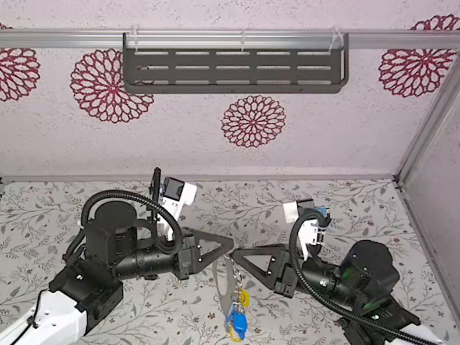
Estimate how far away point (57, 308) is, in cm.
54.0
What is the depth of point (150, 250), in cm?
62.8
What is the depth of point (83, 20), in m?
0.934
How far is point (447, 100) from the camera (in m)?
1.055
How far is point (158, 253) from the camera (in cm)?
62.9
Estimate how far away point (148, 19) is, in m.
0.933
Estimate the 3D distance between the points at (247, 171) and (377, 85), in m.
0.402
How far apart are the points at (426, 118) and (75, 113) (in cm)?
90.5
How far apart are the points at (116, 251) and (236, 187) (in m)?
0.702
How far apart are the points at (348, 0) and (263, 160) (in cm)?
46.4
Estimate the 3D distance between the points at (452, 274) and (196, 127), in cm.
75.3
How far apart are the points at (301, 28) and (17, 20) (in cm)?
61.6
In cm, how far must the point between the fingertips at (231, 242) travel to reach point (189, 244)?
9.6
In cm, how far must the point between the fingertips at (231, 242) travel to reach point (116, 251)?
19.5
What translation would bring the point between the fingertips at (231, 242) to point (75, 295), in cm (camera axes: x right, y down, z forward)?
-21.6, 6.1, -12.4
